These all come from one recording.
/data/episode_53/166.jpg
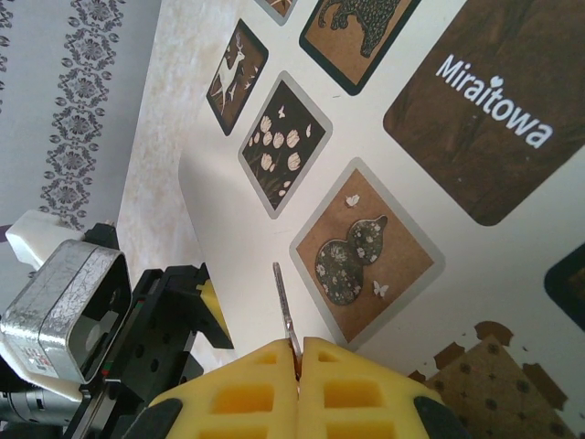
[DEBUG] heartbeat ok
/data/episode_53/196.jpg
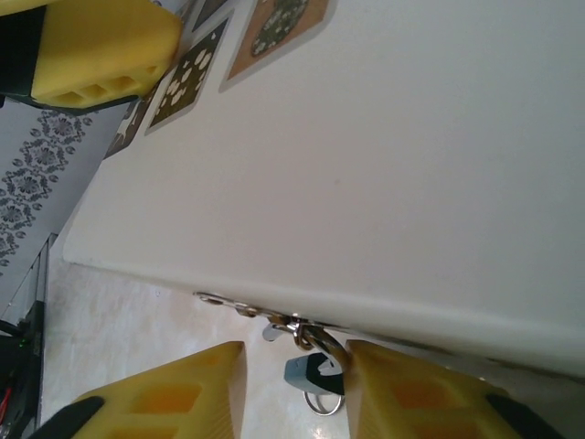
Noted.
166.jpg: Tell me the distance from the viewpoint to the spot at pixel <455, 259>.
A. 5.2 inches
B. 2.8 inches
B
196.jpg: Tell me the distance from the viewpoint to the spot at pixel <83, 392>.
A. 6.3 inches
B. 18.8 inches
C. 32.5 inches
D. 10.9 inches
D
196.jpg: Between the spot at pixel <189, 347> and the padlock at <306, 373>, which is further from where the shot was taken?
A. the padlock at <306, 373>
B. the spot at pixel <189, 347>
B
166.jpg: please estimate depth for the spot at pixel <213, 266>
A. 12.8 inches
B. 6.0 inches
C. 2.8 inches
B
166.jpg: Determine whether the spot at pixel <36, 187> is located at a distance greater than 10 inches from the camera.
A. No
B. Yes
B
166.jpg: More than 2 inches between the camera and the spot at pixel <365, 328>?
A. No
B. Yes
B
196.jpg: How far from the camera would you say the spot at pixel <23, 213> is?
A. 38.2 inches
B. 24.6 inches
B
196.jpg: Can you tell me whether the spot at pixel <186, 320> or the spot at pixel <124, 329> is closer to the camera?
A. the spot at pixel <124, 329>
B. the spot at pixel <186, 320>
B
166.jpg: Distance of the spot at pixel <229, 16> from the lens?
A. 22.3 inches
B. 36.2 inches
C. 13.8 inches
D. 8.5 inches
C
